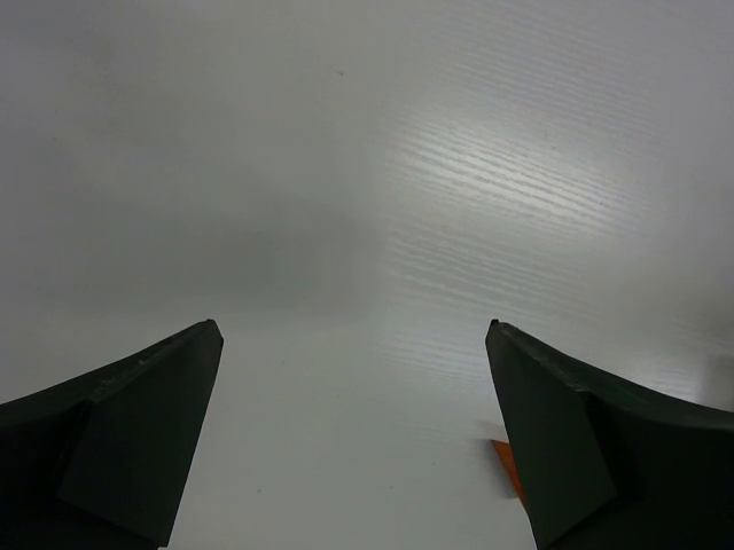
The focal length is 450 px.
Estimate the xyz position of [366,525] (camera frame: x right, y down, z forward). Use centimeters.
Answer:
(-0.3, 17.3, 30.9)

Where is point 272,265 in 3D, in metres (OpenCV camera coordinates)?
(-0.053, -0.006, 0.242)

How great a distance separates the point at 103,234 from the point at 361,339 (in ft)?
0.485

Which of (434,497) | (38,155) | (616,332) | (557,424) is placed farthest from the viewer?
(434,497)

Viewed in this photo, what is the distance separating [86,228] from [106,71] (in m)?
0.077

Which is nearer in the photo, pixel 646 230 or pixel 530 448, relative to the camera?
pixel 530 448

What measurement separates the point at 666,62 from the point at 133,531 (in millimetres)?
291

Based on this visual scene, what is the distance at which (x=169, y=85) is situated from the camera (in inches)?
8.23

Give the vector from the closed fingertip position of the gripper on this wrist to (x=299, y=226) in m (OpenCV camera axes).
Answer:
(-0.031, -0.044, 0.088)

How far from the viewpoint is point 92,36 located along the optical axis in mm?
200

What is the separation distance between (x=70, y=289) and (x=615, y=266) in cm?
30.4

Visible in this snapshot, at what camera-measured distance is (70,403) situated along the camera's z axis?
0.261ft

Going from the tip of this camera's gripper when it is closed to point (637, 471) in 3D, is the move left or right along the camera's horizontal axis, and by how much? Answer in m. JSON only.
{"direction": "right", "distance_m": 0.046}

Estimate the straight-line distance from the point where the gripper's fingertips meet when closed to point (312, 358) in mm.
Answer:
121

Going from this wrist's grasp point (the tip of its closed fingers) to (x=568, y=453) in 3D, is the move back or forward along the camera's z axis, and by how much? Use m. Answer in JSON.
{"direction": "back", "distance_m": 0.061}

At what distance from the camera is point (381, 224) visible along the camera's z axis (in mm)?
241

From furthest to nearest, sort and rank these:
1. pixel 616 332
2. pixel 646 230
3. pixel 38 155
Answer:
pixel 616 332 → pixel 646 230 → pixel 38 155

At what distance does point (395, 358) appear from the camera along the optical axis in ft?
0.879

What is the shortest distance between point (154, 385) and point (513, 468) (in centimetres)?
25.4

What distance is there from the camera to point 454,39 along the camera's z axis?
0.215 metres

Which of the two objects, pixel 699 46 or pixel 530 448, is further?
pixel 699 46

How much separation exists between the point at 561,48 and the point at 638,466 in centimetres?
21.6

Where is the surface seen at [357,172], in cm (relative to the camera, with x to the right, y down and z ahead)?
(-0.7, -5.3, 23.1)

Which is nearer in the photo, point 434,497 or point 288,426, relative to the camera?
point 288,426

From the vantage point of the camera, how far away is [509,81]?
22.3 cm

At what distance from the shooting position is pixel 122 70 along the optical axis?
20.5cm

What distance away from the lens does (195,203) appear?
22.8 cm
